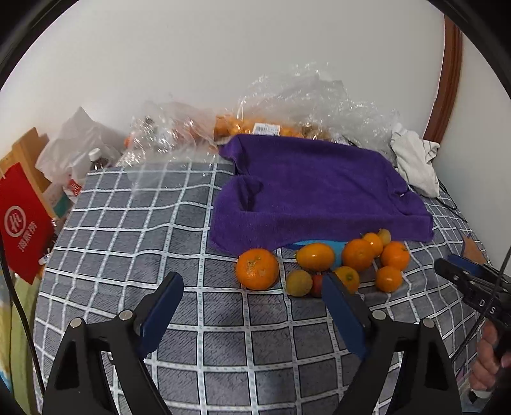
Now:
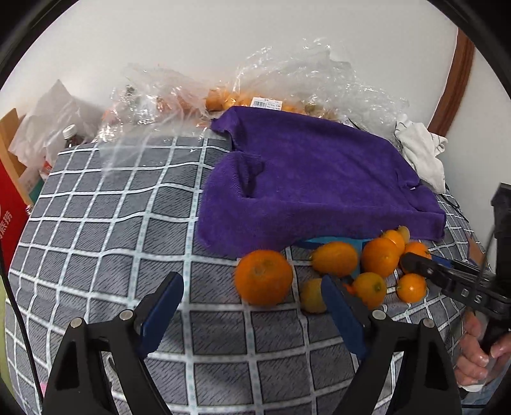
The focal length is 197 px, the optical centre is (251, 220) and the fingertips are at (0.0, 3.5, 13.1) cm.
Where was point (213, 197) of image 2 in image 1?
[221, 211]
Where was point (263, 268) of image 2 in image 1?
[255, 261]
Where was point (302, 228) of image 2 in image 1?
[292, 234]
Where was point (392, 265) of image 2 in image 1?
[366, 260]
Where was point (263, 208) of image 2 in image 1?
[260, 219]
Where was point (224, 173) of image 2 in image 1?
[229, 193]
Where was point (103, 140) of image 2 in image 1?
[129, 165]
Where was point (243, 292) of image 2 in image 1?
[242, 280]
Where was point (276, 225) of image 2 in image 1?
[270, 232]
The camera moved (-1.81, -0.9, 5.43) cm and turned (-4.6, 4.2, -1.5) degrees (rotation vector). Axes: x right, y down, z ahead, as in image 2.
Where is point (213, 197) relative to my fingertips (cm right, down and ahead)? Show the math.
Match in image 1: (221, 211)
Lens distortion: small
With the camera's turn undone = (221, 211) rotated by (4.6, -4.2, 1.5) degrees = (206, 194)
Disparity in x = 206 − 213 = -7 px, too small to triangulate
Depth by eye ≈ 15.9 cm
Right of the camera ≈ -3.2 cm
Down from the camera ≈ -2.0 cm
Offset = (right, down, depth) − fingertips = (-3.2, -2.0, 15.9) − (0.0, 3.5, 13.1) = (-3.2, -5.5, 2.8) cm
Between the fingers? no
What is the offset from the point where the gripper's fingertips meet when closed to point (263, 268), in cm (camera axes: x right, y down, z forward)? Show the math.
Match in image 1: (255, 261)
Lens distortion: small
With the camera's turn undone = (255, 261) rotated by (4.6, -4.2, 1.5) degrees = (240, 245)
Disparity in x = 240 − 263 = -23 px
Pixels from centre = 240 − 251 = -11 px
Depth = (focal length × move right − pixels from centre × move ahead) ÷ disparity = (197 × (-1.81) − (-11) × 5.43) ÷ (-23) = (-356.57 − (-59.73)) ÷ (-23) = -296.84 ÷ (-23) = 12.9 cm
Right of the camera = (x − centre x) × depth ÷ focal length = (263 − 251) × 12.9 ÷ 197 = 0.8 cm
Down from the camera = (y − centre y) × depth ÷ focal length = (268 − 220) × 12.9 ÷ 197 = 3.1 cm
Offset = (right, down, depth) − fingertips = (0.8, 3.1, 12.9) − (0.0, 3.5, 13.1) = (0.8, -0.4, -0.2) cm
Between the fingers? yes
